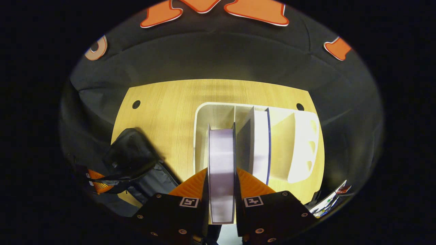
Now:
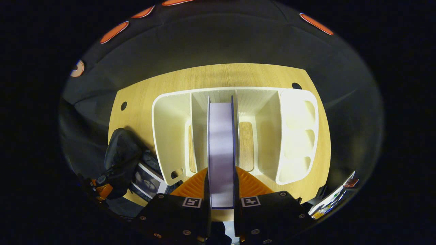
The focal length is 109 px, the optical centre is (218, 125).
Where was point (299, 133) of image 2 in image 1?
[304, 144]
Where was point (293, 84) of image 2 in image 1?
[297, 104]
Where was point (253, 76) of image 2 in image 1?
[266, 95]
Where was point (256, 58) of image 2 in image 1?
[271, 79]
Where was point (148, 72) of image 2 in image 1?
[170, 75]
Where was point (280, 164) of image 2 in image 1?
[291, 165]
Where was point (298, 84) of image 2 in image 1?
[301, 104]
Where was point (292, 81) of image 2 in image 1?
[296, 101]
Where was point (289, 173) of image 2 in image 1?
[296, 173]
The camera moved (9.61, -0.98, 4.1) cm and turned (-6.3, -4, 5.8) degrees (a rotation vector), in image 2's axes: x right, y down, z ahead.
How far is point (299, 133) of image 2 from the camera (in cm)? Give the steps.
In image 1: (304, 144)
Lens distortion: too large to triangulate
Estimated depth ≈ 17.6 cm
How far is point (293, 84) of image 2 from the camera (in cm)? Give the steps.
In image 1: (297, 104)
Lens distortion: too large to triangulate
Estimated depth ≈ 36.4 cm
